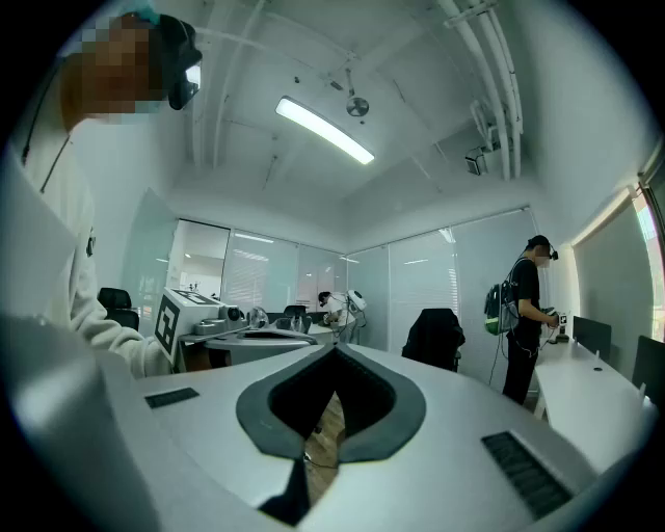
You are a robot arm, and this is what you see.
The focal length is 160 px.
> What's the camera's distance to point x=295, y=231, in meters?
2.776
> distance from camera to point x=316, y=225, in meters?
3.053
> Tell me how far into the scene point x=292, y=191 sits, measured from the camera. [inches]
109.7
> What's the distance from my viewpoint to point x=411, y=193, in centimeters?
237.6
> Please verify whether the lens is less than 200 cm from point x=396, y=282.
no
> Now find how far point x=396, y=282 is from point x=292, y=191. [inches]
99.4
